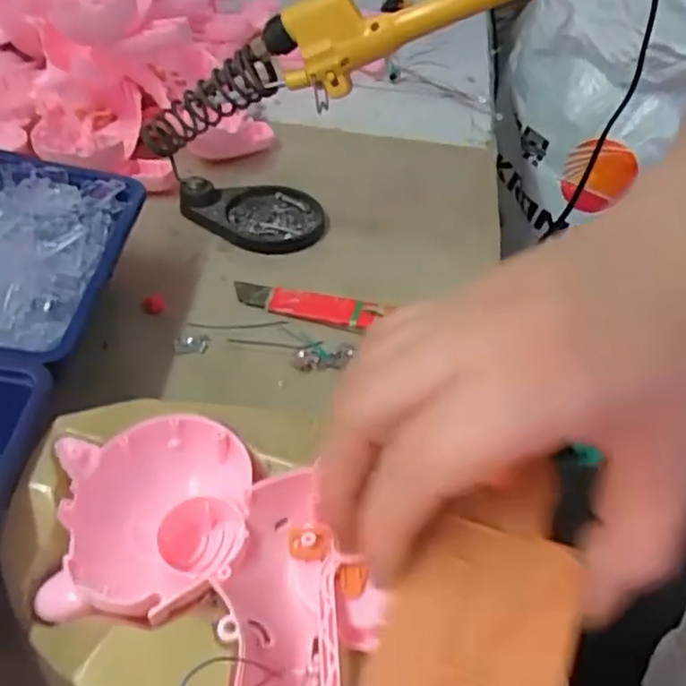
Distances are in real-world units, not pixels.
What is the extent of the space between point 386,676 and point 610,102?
2.248 ft

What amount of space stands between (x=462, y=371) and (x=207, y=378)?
0.20 m

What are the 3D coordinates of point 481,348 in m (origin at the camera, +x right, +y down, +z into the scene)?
(0.034, 0.001, 0.159)

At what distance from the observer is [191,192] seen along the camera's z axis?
42.6 centimetres

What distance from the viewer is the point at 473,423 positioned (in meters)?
0.15

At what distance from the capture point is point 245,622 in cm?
20.5

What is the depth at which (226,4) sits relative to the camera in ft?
2.16

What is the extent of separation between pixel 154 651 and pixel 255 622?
0.106 feet

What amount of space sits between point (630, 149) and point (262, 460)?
0.62 metres

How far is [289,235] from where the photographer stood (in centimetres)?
41.5

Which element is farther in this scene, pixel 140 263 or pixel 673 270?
pixel 140 263

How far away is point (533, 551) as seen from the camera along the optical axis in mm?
165

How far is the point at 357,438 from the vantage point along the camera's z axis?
0.17 m

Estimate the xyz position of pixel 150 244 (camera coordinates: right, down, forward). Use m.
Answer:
(-0.122, -0.062, 0.411)

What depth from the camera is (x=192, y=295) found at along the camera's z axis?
1.242 feet

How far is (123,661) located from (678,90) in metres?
0.71

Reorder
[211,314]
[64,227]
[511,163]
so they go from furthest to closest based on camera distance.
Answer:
[511,163], [211,314], [64,227]

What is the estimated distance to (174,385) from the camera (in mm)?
331

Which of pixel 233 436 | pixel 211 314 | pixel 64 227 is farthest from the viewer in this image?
pixel 211 314

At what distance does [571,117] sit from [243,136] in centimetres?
42.1

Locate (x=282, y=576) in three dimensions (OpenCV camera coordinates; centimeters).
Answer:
(-2.1, 8.0, 22.3)

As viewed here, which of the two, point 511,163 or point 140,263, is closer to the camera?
point 140,263

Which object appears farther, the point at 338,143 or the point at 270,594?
the point at 338,143
